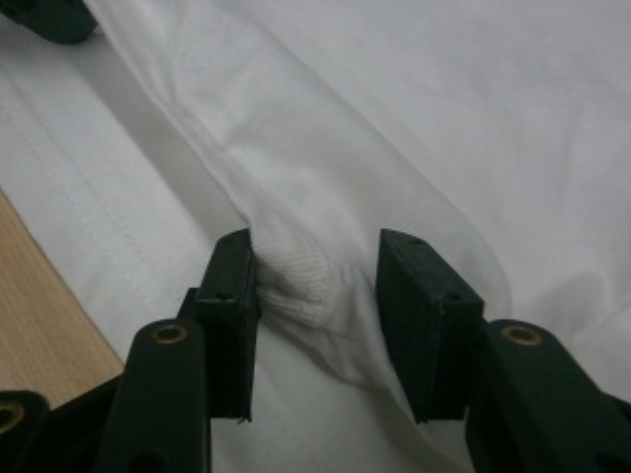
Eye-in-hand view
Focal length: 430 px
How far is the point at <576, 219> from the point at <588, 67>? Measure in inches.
Roughly 2.7 inches in a straight line.

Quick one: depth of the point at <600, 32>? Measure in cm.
Close to 16.3 centimetres.

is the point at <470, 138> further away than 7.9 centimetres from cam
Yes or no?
yes

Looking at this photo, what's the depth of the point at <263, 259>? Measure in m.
Depth: 0.092 metres.

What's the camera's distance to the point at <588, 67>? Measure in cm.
Its depth is about 15.0 centimetres.

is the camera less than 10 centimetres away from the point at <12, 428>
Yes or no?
yes

